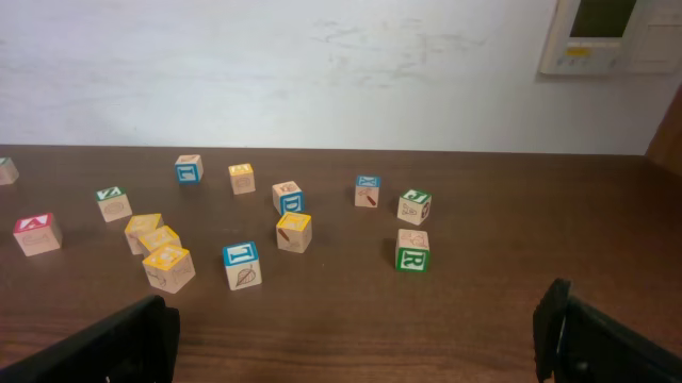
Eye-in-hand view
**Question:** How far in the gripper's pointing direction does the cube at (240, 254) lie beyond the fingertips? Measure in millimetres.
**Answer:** Around 197 millimetres

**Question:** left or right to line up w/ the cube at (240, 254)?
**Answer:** Left

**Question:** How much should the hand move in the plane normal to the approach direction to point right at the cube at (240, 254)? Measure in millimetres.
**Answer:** Left by 93 millimetres, then down by 118 millimetres

